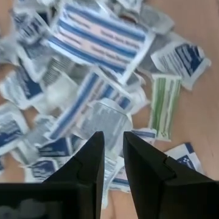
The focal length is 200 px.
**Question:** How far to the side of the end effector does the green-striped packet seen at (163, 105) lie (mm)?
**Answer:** Right 47 mm

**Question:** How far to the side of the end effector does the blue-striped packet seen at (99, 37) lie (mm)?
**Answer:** Left 10 mm

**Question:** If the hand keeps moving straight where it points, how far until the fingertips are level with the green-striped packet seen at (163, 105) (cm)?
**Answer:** 7.2 cm

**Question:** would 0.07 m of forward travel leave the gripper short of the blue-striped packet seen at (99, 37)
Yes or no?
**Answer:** Yes

